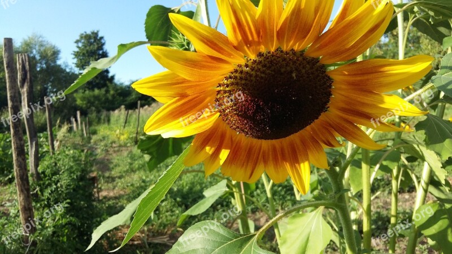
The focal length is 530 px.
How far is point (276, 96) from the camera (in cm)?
41.2
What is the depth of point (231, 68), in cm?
40.8
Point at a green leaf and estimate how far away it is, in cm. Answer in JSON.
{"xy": [155, 196], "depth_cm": 40.7}
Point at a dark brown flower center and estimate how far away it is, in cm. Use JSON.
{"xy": [274, 95], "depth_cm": 41.2}
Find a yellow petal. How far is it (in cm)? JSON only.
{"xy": [382, 73], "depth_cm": 38.3}
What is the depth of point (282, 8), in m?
0.365
